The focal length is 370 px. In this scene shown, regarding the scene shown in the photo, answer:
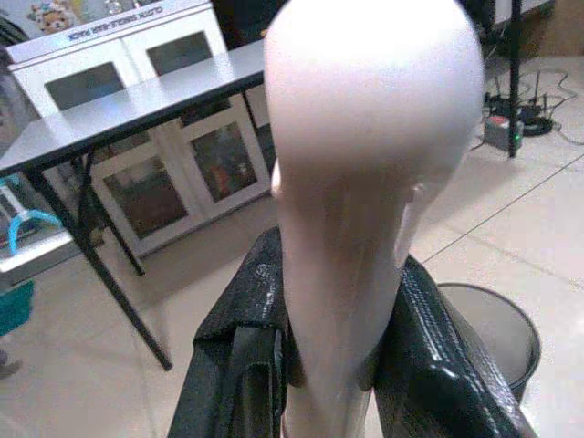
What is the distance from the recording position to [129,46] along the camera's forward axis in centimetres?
117.1

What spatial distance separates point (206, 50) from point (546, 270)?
4.015 ft

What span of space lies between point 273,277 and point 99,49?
4.420 ft

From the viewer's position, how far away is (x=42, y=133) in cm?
89.5

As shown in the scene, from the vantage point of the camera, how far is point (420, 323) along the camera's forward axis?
0.059 metres

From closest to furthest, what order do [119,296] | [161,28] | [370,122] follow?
[370,122]
[119,296]
[161,28]

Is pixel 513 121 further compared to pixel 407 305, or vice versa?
pixel 513 121

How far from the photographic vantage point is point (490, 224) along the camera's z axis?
1.087 meters

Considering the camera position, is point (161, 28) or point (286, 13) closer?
point (286, 13)

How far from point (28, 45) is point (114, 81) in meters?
0.233

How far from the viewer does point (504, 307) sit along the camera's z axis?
64.0 centimetres

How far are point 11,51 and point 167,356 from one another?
3.205ft

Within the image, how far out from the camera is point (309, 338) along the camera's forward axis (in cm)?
6.2

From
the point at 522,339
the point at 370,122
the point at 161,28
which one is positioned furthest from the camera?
the point at 161,28

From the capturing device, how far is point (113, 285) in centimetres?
84.0

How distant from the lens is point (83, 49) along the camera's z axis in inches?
44.26

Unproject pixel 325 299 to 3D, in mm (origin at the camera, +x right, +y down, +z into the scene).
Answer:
(4, 12, 56)

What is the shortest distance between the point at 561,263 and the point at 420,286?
107.0 cm

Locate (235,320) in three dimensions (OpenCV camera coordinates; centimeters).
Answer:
(-1.0, 1.6, 6.0)

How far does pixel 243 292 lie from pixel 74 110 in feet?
4.060

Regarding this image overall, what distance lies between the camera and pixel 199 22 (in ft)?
4.055

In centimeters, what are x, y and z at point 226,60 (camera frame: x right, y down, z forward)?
(-21.1, -48.1, 111.8)

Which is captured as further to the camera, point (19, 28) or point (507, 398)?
point (19, 28)
